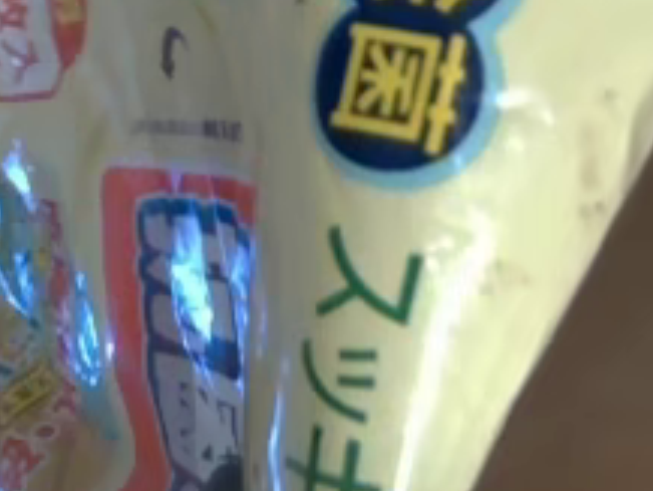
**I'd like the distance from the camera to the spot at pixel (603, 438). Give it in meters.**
0.32 meters

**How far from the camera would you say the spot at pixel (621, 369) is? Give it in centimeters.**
32 centimeters

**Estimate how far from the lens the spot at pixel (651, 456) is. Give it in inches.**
13 inches

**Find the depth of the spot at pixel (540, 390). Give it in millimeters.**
329 millimeters

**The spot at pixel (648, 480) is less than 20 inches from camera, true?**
yep

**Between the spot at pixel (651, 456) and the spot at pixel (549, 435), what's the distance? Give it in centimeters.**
3 centimeters

